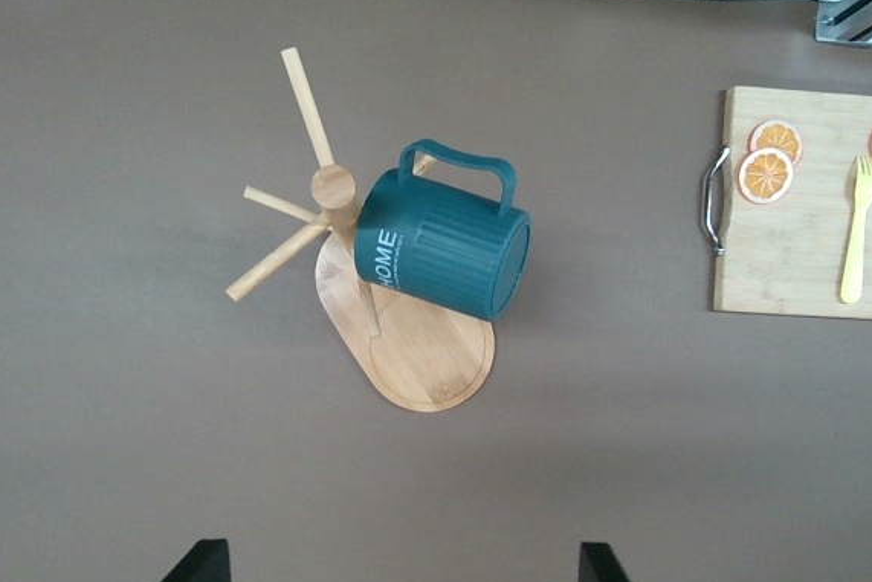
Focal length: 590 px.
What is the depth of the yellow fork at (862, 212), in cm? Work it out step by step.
Real size ≈ 15.6 cm
Opposite edges: (852, 302), (869, 158)
Apparent size = √((869 − 852)² + (302 − 158)²) = 145 px
Depth = focal length × real size / apparent size = 590 × 15.6 / 145 = 63.5 cm
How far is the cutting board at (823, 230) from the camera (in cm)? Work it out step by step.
Real size ≈ 23.7 cm
Opposite edges: (819, 314), (831, 93)
Apparent size = √((831 − 819)² + (314 − 93)²) = 221 px
Depth = focal length × real size / apparent size = 590 × 23.7 / 221 = 63.3 cm
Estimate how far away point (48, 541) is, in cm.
59.9
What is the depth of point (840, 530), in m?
0.669
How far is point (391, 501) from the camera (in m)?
0.626
